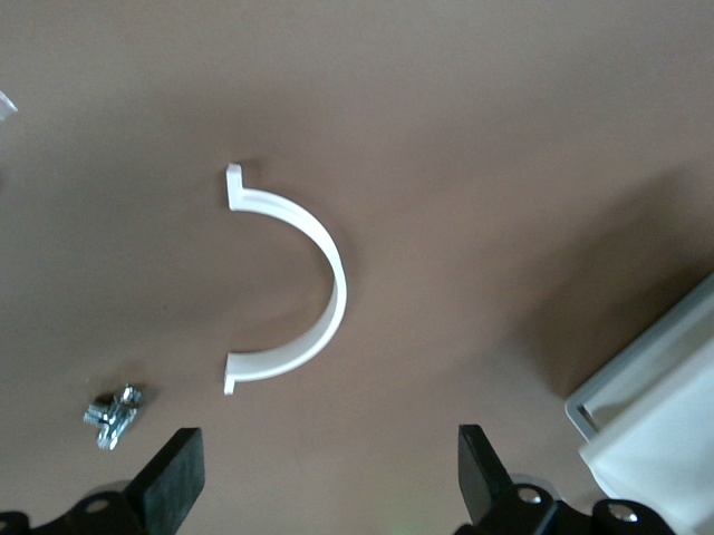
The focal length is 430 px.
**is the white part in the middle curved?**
Yes, it's curved like a half ring.

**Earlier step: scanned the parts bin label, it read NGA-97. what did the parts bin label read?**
The parts bin label read NGA-97.

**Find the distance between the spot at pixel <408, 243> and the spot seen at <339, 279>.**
6.5 cm

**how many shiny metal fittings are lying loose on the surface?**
Just one.

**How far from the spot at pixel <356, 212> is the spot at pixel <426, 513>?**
41.6 cm

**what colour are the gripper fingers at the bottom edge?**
The gripper fingers are black.

